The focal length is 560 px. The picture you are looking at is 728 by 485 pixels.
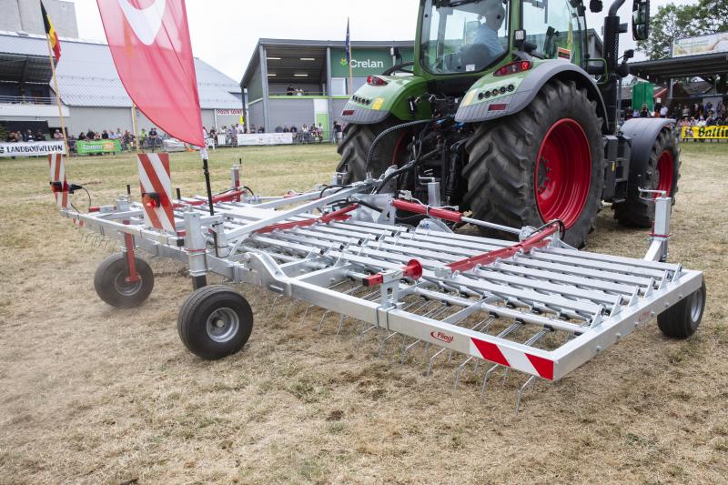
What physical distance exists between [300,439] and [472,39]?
3.80 metres

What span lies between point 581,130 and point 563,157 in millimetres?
306

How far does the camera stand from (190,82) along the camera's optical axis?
9.28 ft

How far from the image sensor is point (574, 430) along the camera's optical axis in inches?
81.2

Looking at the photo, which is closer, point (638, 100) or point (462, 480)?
point (462, 480)

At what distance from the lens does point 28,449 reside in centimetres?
207

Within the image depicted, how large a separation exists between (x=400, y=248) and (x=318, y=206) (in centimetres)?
88

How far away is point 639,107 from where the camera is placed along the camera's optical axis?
25.0 feet

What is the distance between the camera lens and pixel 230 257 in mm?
3172

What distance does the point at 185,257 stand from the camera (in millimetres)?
3260

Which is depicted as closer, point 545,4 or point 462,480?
point 462,480

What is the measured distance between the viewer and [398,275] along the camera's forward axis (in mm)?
2344

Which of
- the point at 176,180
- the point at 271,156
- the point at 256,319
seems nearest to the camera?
the point at 256,319

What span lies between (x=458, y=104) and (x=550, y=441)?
11.3ft

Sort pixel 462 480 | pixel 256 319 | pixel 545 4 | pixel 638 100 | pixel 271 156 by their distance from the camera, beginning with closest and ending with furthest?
pixel 462 480 → pixel 256 319 → pixel 545 4 → pixel 638 100 → pixel 271 156

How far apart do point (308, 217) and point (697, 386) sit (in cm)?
257

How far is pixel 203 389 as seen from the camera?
247 cm

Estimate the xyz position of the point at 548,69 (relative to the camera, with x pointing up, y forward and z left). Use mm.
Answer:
(1202, 3877, -1281)

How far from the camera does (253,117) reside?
41.1 meters

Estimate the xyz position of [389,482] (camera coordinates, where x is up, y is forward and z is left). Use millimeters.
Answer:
(-776, 1801, -81)

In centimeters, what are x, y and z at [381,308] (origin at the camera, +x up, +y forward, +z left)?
(-27, 224, -7)

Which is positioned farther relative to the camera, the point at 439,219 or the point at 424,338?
the point at 439,219

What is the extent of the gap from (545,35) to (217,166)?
1265 cm
